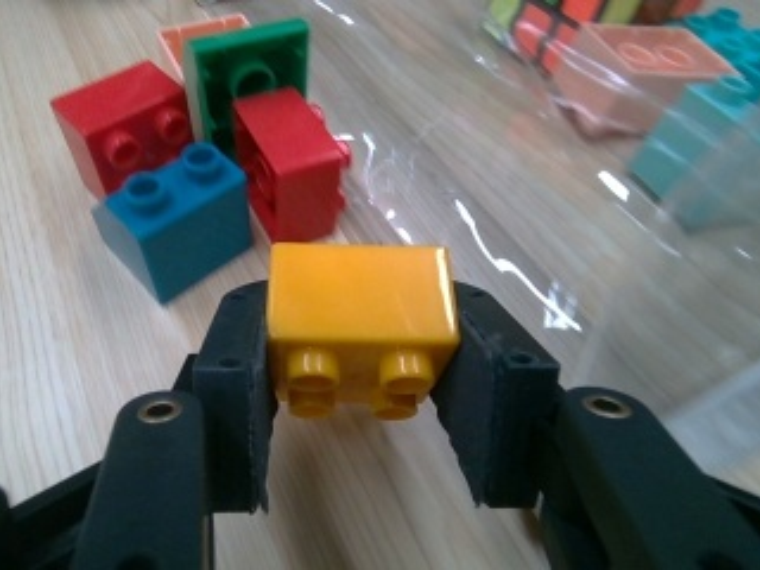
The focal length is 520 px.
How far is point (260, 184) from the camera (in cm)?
14.2
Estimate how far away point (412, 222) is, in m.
0.160
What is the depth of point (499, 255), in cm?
15.4
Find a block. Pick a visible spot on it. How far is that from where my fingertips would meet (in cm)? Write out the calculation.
Where the fingertips would meet: at (351, 325), depth: about 11.2 cm
Block: at (362, 312), depth: about 7.8 cm
Ahead = object depth - fingertip depth = 7.8 - 11.2 = -3.4 cm
Right of the fingertips: about -0.1 cm
Down from the fingertips: about -0.4 cm
Distance = sqrt(ahead^2 + right^2 + down^2) = sqrt((-3.4)^2 + (-0.1)^2 + (-0.4)^2) = 3.4 cm
